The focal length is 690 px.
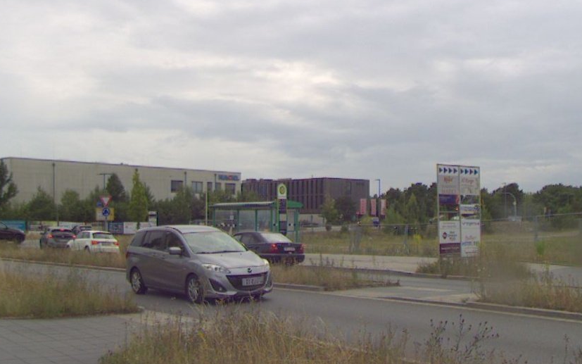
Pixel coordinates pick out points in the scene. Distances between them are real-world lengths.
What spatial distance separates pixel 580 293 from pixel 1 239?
36.7 meters

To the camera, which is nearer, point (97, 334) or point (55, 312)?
point (97, 334)

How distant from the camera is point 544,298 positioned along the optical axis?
12.0m

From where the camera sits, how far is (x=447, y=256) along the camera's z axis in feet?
75.4

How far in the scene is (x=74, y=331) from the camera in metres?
9.90

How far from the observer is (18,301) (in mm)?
12298

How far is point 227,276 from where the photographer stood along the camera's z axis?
14.7 m

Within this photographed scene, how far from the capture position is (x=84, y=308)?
41.0ft

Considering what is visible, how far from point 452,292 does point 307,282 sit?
3743 millimetres

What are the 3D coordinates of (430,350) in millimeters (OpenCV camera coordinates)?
(1494, 1748, 7413)

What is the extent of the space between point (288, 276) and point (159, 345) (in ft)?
33.7

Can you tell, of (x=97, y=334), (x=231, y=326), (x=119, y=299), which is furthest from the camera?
(x=119, y=299)

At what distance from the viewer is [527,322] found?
1063 centimetres

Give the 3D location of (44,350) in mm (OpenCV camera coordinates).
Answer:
(-3104, 2038, 8488)

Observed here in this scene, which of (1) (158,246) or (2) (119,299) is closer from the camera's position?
(2) (119,299)

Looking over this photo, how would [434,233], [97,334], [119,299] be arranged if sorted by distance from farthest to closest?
[434,233] > [119,299] > [97,334]

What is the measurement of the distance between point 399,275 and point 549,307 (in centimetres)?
836

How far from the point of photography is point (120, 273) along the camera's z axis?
56.3 ft

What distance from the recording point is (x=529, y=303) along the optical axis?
11.9 metres

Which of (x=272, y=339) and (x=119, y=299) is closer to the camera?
(x=272, y=339)

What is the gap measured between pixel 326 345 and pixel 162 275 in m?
7.83

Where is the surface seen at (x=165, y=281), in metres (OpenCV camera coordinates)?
(-2.82, 2.17, 15.35)

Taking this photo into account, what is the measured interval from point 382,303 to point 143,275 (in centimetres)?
615
